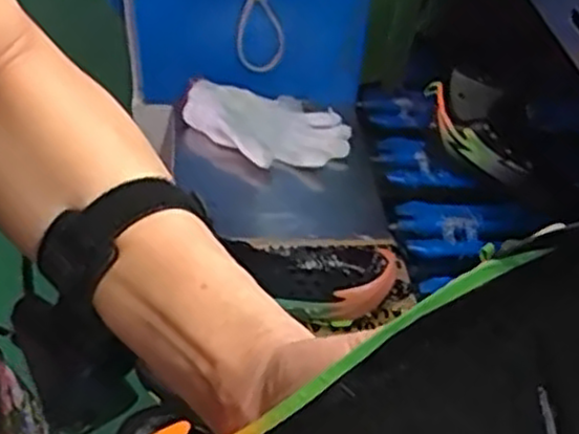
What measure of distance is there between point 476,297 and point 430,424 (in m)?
0.035

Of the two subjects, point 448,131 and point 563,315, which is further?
point 448,131

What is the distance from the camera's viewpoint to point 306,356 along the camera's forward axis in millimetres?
232

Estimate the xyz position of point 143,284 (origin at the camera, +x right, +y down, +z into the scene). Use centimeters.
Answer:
(-5.5, 2.7, 29.5)

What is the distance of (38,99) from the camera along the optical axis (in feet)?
1.124

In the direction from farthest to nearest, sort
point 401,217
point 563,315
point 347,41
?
point 347,41 → point 401,217 → point 563,315

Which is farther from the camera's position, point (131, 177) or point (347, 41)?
point (347, 41)

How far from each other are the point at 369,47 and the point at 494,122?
0.734ft

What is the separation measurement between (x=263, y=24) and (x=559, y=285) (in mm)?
821

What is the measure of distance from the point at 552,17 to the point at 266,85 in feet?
1.641

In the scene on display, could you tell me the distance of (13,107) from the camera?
13.49 inches

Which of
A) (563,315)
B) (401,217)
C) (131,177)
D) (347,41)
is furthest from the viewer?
(347,41)

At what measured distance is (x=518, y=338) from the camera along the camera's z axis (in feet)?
0.583

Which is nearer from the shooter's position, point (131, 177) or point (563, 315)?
point (563, 315)

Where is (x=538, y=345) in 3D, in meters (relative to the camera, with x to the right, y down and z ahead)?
(0.060, 0.031, 0.174)

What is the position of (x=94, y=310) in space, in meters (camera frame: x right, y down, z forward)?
(-0.078, 0.040, 0.316)

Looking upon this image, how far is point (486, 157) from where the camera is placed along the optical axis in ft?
3.023

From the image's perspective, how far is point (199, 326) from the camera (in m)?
0.276

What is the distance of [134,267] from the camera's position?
0.300m

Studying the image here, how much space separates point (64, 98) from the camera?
1.142ft

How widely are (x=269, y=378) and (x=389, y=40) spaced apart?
855 millimetres

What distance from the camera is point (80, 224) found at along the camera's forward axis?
314mm
